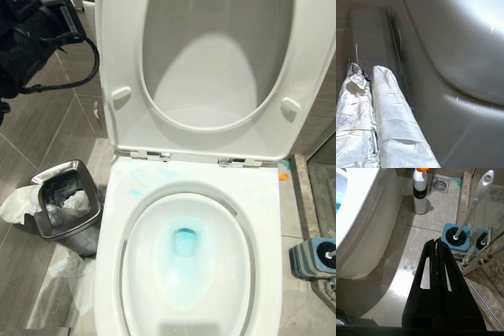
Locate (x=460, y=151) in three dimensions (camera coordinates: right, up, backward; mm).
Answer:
(18, -33, -149)

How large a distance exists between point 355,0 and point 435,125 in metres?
0.256

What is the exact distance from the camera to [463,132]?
139mm

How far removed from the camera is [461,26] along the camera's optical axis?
0.122m

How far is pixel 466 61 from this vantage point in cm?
12.2

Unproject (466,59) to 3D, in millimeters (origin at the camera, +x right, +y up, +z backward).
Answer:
(17, 9, -122)

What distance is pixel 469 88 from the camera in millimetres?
127

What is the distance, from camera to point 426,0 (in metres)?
0.147

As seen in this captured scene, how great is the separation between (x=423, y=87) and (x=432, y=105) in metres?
0.011

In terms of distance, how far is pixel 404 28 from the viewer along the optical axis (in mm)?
170

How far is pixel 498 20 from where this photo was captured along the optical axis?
0.406 ft

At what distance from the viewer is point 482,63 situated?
0.400ft

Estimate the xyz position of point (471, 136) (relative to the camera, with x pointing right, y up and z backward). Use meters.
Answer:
(0.022, -0.024, -0.141)

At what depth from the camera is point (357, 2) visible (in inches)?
13.93
